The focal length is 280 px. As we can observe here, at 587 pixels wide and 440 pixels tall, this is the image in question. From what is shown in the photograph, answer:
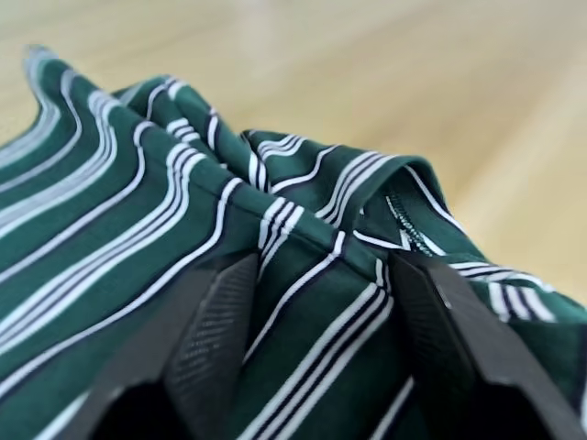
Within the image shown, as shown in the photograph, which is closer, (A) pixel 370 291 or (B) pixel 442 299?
(B) pixel 442 299

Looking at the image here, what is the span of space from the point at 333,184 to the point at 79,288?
10.2cm

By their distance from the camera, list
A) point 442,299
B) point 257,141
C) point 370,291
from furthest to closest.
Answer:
point 257,141 → point 370,291 → point 442,299

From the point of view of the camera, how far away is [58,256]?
10.2 cm

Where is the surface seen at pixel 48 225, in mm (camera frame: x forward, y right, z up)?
(108, -96, 4)

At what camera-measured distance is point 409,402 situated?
80mm

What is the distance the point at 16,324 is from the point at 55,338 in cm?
1.6

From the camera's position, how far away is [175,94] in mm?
135

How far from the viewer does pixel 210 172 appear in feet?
0.372

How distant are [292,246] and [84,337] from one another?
7.5 cm

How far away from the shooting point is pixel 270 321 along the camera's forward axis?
0.088 m

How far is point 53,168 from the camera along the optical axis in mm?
126

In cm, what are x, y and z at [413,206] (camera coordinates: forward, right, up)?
(11.7, 4.9, 1.2)

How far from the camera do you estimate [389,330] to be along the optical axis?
85mm

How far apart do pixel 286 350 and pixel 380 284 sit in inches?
1.43

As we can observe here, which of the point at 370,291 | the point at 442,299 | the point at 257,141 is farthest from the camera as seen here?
the point at 257,141

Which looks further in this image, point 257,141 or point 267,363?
point 257,141

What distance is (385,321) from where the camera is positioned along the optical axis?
86mm

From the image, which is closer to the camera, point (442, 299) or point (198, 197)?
point (442, 299)

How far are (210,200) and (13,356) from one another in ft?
0.274

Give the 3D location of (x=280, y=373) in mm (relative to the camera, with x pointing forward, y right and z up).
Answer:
(81, -5, -40)

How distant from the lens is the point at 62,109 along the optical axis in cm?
14.5

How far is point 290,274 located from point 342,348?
0.028 m
